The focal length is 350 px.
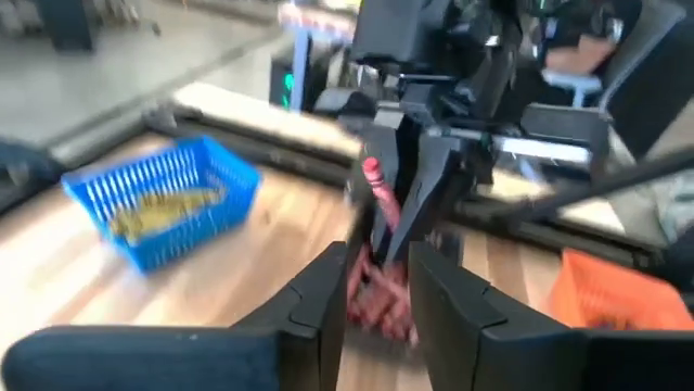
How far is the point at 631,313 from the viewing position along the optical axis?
37.4cm

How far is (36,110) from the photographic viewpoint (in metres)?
2.02

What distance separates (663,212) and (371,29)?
2755mm

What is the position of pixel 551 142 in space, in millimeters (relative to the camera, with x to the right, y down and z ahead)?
(96, -26, 165)

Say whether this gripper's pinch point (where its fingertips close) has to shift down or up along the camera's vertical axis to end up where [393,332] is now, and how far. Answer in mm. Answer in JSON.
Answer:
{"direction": "down", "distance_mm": 104}

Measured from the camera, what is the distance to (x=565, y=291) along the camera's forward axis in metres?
0.35

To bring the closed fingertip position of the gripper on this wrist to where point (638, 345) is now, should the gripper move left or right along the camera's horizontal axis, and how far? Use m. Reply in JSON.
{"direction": "right", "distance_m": 0.019}

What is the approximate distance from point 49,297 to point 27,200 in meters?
0.14

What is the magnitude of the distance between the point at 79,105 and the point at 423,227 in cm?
265.4

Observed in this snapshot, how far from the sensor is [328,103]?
25.1 cm

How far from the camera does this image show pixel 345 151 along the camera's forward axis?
1.755 feet

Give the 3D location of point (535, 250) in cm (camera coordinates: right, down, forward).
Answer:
(24.3, 6.8, 45.8)

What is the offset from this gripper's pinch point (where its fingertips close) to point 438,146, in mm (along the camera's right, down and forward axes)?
(39, -48, 83)

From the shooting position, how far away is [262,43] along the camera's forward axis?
365.4 cm

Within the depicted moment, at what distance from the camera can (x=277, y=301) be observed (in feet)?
0.22

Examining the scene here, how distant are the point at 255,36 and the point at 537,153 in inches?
165.10

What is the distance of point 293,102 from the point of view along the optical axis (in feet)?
5.07

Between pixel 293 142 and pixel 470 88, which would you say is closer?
pixel 470 88

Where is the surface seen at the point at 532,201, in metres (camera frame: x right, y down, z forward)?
(0.227, 0.004, 0.431)

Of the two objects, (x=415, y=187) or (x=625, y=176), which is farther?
(x=625, y=176)

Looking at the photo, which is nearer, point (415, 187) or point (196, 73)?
point (415, 187)

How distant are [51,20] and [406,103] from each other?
11.568ft

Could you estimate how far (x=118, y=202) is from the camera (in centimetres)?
36.4

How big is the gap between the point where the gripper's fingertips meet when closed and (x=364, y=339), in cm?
23.2

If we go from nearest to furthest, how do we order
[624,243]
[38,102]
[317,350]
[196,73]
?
1. [317,350]
2. [624,243]
3. [38,102]
4. [196,73]

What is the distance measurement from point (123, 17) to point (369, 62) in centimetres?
413.6

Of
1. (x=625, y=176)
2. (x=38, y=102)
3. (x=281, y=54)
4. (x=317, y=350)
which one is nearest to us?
(x=317, y=350)
